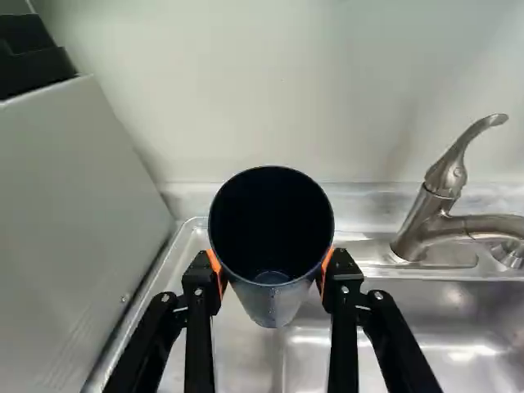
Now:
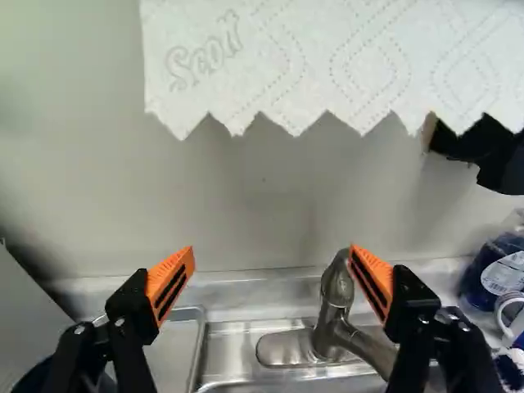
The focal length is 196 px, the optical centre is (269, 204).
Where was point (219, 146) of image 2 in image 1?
[337, 25]
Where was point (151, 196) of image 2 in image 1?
[256, 92]
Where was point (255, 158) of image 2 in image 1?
[371, 40]
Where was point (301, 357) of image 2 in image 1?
[382, 260]
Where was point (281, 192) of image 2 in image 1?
[388, 87]
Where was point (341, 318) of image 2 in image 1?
[442, 213]
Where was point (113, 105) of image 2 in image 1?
out of view
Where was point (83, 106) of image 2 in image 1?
out of view
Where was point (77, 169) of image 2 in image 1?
[192, 60]
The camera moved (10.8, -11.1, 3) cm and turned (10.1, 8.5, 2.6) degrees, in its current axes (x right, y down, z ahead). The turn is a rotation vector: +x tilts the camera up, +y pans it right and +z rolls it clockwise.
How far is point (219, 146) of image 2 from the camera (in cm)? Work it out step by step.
In image 1: (337, 25)
Lens distortion: small
With the camera's turn undone = (337, 25) rotated by (-10.1, -8.5, -2.6) degrees = (293, 83)
Disparity in x = 293 - 219 = 74 px
Pixels from centre = 293 - 269 = 24 px
Depth = (focal length * move right - pixels from centre * move ahead) / disparity = (196 * 10.8 - 24 * 3) / 74 = (2116.8 - 72) / 74 = 2044.8 / 74 = 27.6 cm
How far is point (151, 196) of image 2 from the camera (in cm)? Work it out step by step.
In image 1: (256, 92)
Lens distortion: small
With the camera's turn undone = (256, 92) rotated by (-10.1, -8.5, -2.6) degrees = (224, 133)
Disparity in x = 224 - 151 = 73 px
Pixels from centre = 224 - 269 = -45 px
Depth = (focal length * move right - pixels from centre * move ahead) / disparity = (196 * 10.8 - (-45) * 3) / 73 = (2116.8 - (-135)) / 73 = 2251.8 / 73 = 30.8 cm
